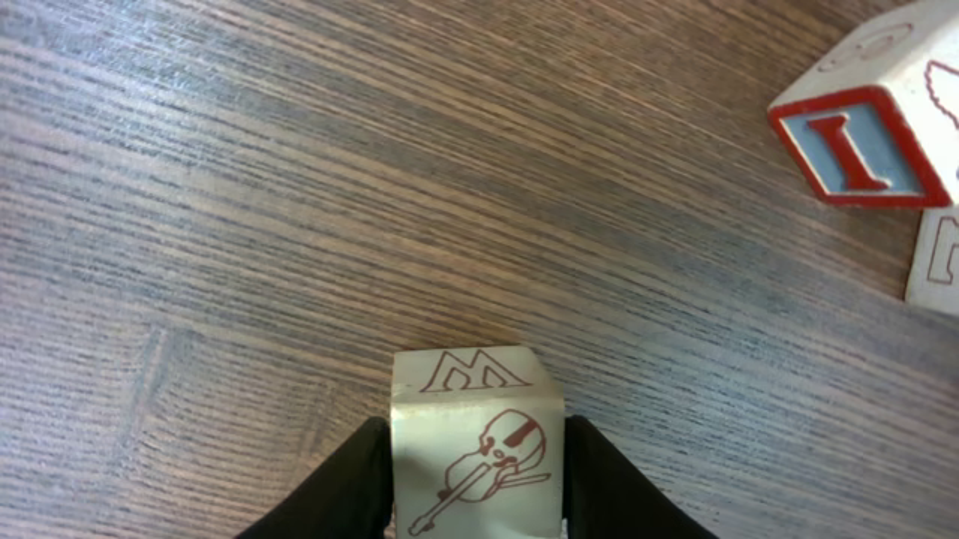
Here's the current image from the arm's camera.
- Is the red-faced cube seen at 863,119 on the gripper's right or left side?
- Right, no doubt.
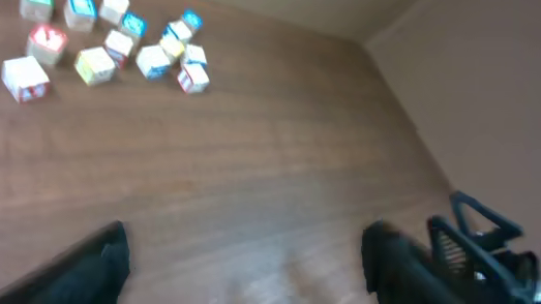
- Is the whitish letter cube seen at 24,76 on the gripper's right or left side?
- Left, no doubt.
